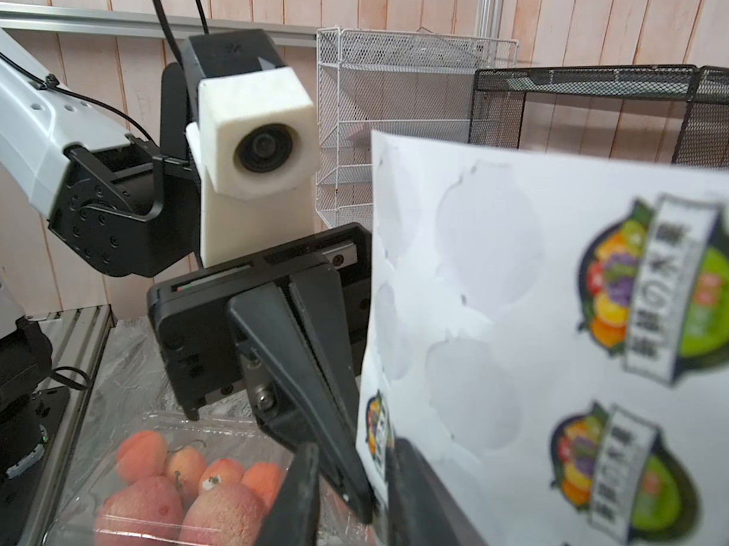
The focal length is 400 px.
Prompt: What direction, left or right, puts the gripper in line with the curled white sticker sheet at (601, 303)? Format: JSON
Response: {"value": "right"}

